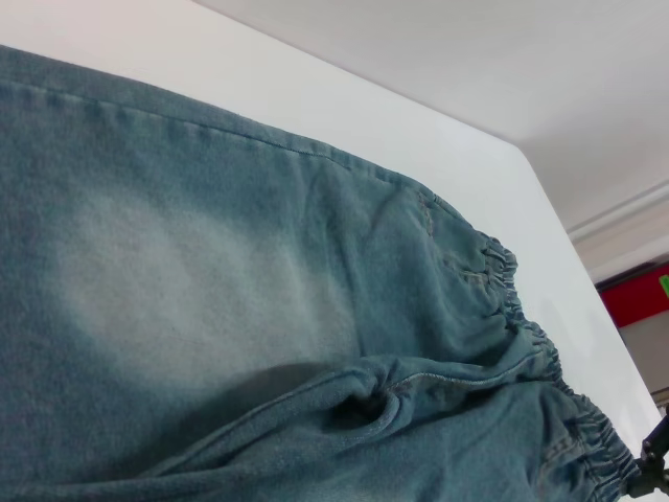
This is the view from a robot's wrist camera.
pixel [583, 450] observed depth: 440 millimetres
more distant of pixel [188, 477] / pixel [358, 268]: pixel [358, 268]
range to pixel [177, 89]: 354 millimetres
direct distance pixel [541, 417]–pixel [230, 164]: 264 millimetres
pixel [376, 333] range from camera: 378 millimetres
